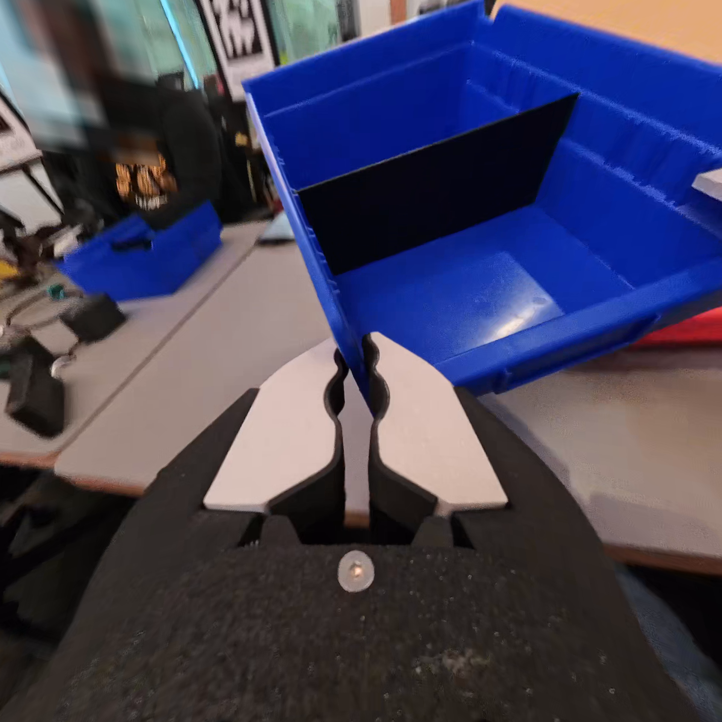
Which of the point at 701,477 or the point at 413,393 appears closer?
the point at 413,393

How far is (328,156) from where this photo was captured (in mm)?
293

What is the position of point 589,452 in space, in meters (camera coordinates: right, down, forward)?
(0.189, 0.076, 0.250)

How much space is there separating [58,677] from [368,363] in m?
0.102

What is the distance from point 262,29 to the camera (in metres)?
0.701

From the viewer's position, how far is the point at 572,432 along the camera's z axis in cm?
26.5

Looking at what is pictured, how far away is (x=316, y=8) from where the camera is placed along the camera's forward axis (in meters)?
4.328

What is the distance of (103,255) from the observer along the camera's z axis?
703 mm

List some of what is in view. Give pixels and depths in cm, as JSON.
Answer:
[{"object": "blue bin", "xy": [488, 297], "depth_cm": 21.9}, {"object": "grey table", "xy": [234, 351], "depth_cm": 43.9}, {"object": "black divider", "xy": [430, 195], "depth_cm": 21.9}]

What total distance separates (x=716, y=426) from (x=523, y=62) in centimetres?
32.5

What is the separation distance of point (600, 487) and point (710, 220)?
0.604 feet

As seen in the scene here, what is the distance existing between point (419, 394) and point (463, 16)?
33.8 cm

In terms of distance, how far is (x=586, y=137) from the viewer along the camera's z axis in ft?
0.658

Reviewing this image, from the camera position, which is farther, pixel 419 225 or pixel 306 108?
pixel 306 108

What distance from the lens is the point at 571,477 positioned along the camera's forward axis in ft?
0.785

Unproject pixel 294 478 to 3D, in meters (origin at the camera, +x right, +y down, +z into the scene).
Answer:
(-0.015, 0.026, 0.068)

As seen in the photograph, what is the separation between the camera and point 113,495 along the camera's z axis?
108.9cm
